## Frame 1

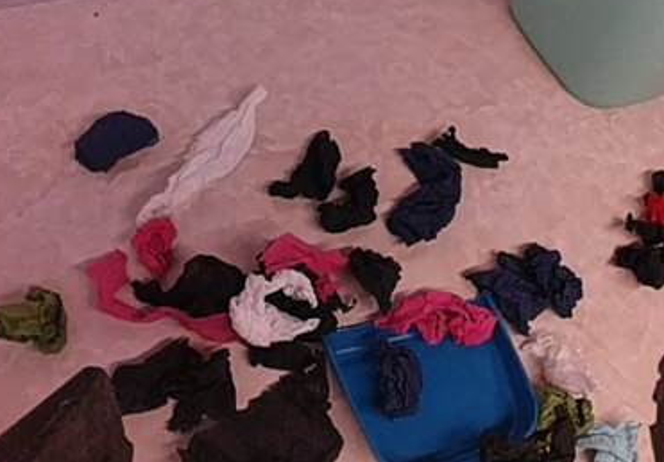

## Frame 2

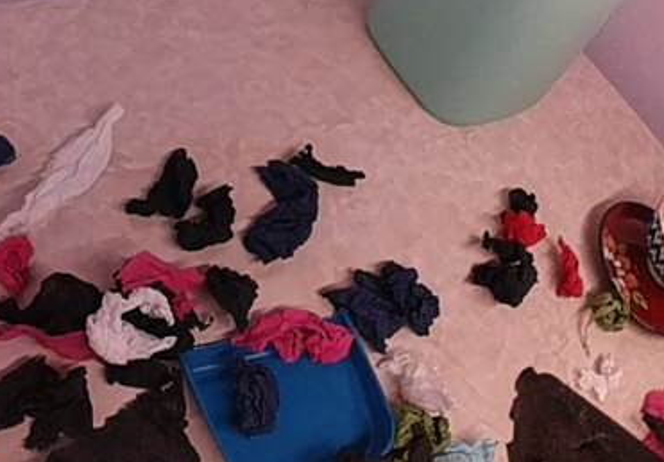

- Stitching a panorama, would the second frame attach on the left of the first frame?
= no
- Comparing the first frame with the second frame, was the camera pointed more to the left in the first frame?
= yes
